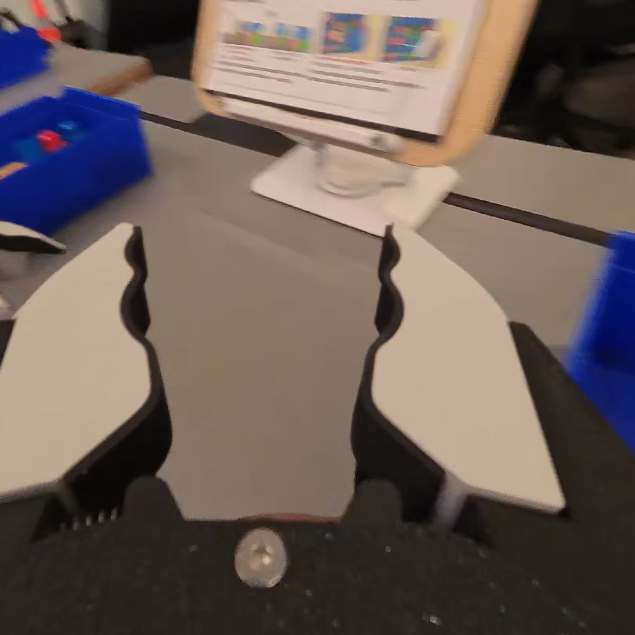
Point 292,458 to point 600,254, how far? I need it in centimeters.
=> 35.1
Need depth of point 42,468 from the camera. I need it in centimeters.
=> 6.1
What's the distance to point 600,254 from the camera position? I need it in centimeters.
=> 44.8
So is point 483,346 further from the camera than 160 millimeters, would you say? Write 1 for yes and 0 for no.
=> 0
